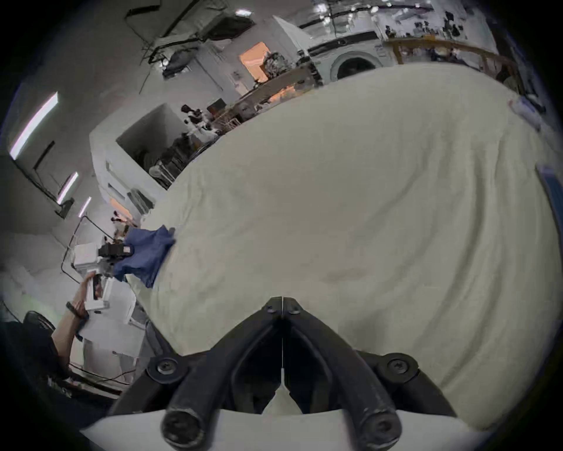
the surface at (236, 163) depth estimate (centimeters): 45.7
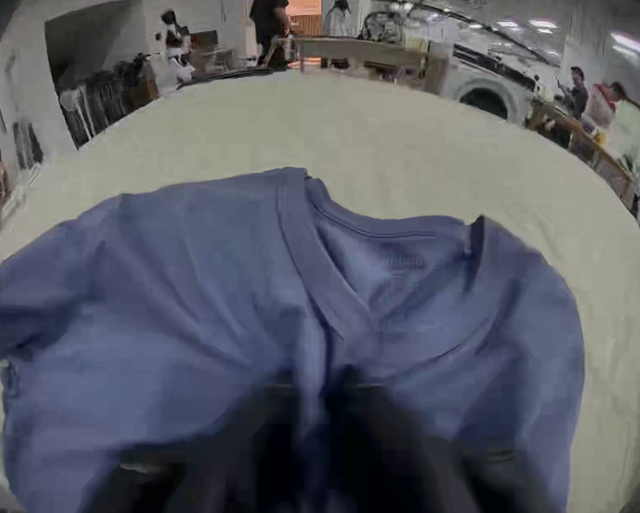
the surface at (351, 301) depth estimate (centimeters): 15.0
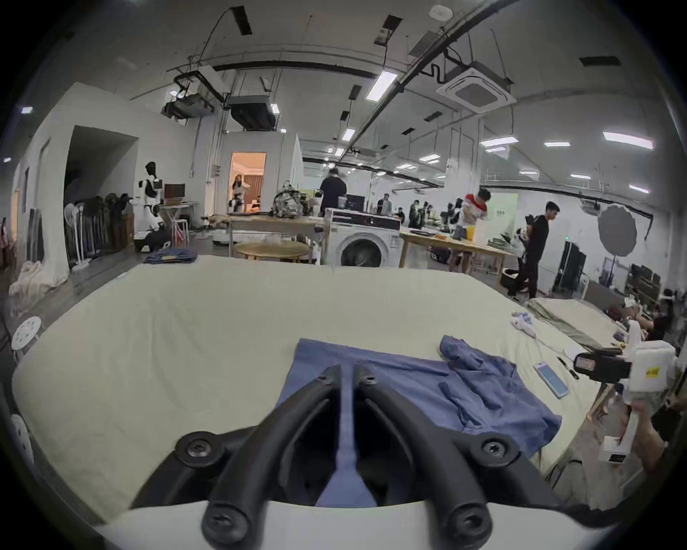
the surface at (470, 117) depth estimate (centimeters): 384.3
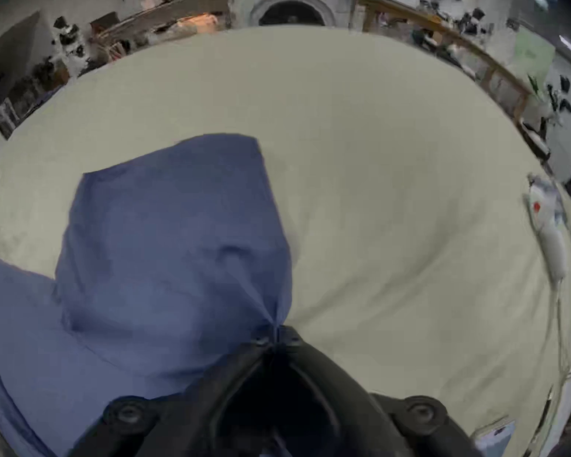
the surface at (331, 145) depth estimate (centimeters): 16.7
